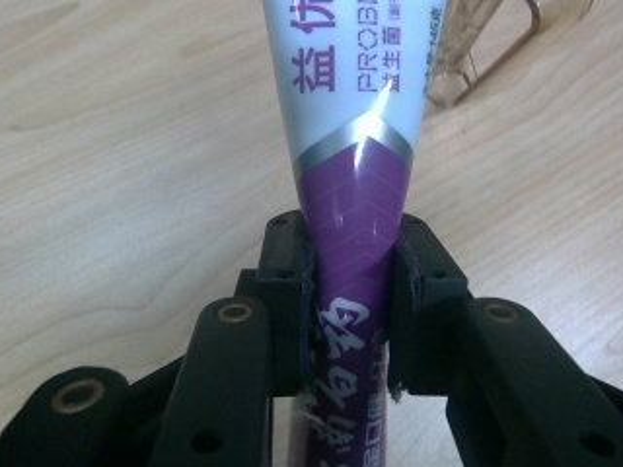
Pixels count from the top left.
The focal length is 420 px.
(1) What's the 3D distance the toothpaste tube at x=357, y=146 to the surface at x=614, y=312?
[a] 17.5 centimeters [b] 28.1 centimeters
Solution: a
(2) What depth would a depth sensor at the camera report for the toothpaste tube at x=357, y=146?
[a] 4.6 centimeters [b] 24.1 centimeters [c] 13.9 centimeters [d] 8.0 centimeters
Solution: d
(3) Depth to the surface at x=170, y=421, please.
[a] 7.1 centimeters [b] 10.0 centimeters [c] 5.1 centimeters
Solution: c
